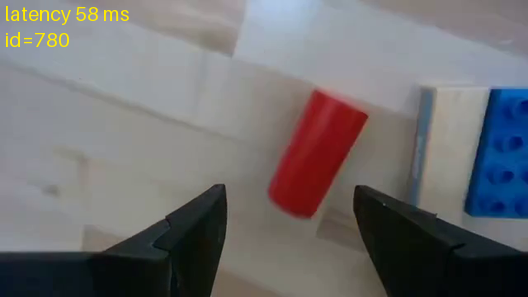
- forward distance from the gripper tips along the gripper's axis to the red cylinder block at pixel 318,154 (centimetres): 3
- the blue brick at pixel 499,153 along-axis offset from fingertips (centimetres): 2
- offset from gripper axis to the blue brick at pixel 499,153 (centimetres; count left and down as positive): (-10, -1)
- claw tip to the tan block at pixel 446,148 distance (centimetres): 9
